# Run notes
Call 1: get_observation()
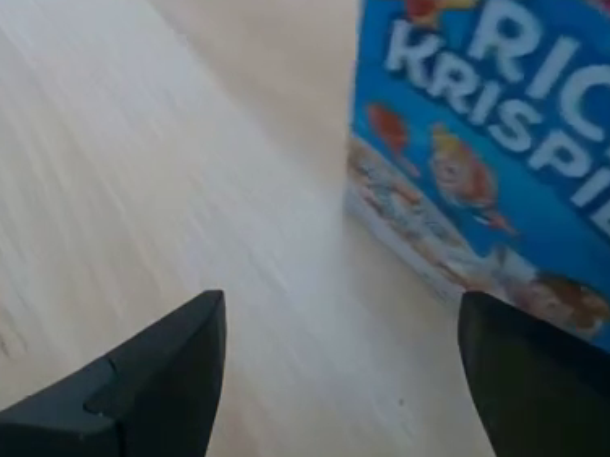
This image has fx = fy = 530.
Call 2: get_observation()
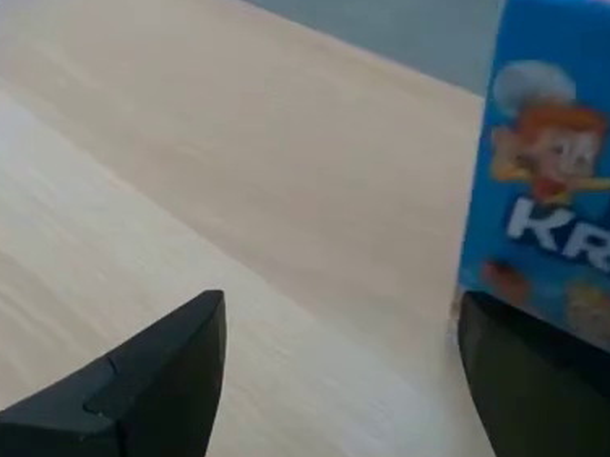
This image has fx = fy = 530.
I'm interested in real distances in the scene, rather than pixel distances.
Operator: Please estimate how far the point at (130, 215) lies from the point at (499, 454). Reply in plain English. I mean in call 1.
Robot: My estimate is 120 millimetres.
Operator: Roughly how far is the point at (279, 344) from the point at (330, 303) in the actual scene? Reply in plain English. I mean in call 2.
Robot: Roughly 20 millimetres in a straight line.
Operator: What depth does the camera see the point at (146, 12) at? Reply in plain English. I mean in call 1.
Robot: 188 millimetres.
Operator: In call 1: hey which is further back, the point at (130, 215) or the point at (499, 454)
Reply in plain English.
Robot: The point at (130, 215) is further.
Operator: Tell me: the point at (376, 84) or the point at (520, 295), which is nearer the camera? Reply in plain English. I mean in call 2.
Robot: Pretty sure it's the point at (520, 295).
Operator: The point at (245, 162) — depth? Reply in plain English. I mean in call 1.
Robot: Somewhere near 165 millimetres.
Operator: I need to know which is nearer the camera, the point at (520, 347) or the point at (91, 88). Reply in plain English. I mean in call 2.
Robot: I'd say the point at (520, 347).
